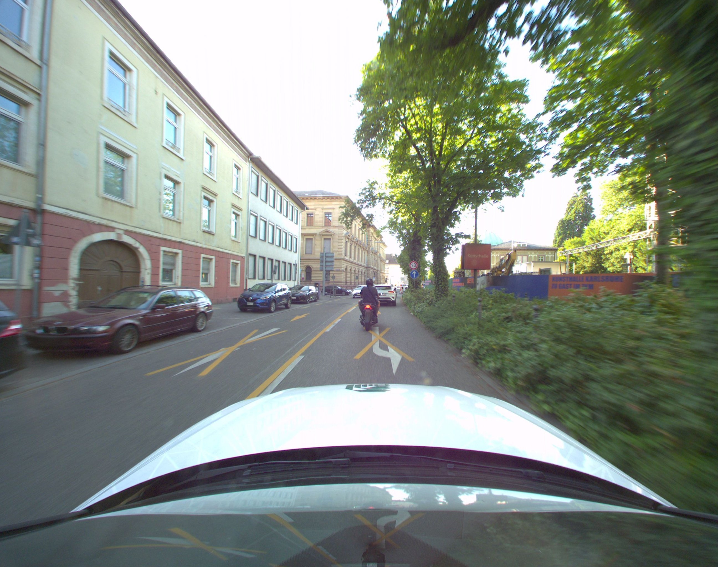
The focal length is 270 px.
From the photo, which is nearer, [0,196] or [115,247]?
[0,196]

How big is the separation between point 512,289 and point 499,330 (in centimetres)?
1019

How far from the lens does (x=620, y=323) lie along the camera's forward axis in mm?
3578

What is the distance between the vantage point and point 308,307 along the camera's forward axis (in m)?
18.9

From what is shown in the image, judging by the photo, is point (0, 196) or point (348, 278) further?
point (348, 278)

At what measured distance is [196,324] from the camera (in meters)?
8.48

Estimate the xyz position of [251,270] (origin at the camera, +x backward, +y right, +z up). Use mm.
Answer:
(-22325, -9349, 903)

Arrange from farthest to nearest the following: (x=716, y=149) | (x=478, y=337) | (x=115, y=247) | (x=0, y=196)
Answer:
(x=115, y=247)
(x=0, y=196)
(x=478, y=337)
(x=716, y=149)

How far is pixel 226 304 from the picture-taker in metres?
17.5

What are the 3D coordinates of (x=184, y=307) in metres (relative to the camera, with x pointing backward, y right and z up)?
(-7.89, -5.29, -0.74)

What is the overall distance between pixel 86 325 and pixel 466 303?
9.52 m

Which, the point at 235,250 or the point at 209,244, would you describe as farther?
the point at 235,250

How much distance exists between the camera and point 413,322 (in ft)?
33.8

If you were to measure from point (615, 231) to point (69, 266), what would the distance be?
5617 centimetres

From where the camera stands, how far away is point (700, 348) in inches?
78.0

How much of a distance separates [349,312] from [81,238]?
10.7 m

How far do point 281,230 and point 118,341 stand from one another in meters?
23.7

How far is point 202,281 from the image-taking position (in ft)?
53.6

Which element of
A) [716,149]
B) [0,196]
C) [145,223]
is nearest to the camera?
[716,149]

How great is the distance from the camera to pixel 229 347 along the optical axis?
6.59m

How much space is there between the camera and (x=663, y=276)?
8.80 m

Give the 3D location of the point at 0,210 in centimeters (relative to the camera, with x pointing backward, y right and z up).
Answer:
(-709, -958, 186)

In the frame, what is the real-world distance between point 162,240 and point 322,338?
10.2 meters
